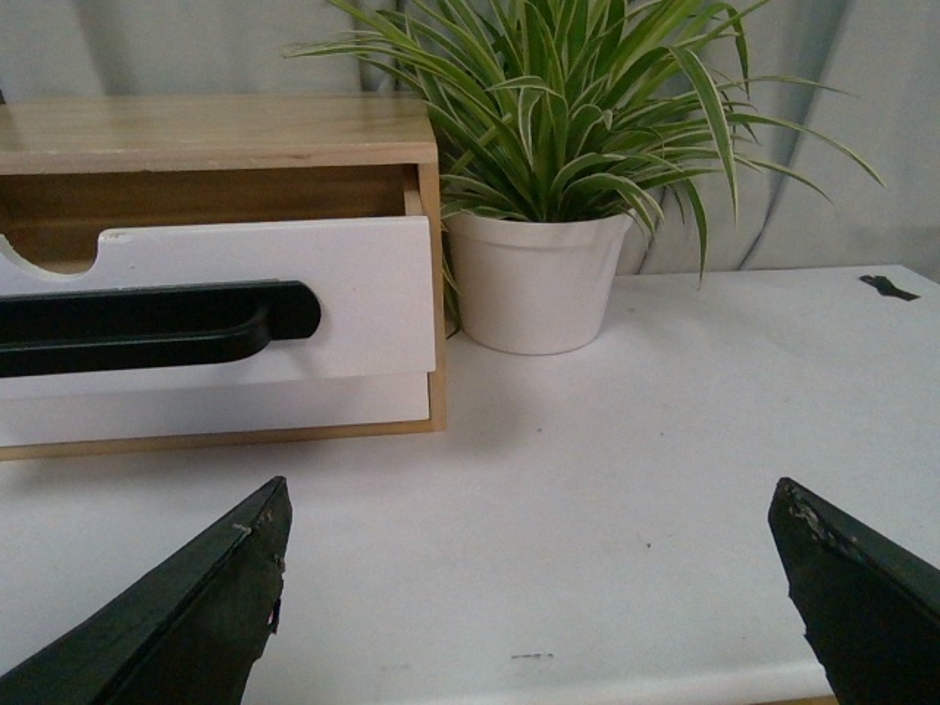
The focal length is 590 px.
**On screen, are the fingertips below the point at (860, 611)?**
no

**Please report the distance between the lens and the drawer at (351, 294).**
27.1 centimeters

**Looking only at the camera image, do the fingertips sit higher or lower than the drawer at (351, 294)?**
lower

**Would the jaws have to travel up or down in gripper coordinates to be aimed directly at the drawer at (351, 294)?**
down

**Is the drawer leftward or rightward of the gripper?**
left

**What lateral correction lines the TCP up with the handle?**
15.3 centimeters left

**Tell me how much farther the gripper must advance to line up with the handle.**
15.5 centimeters

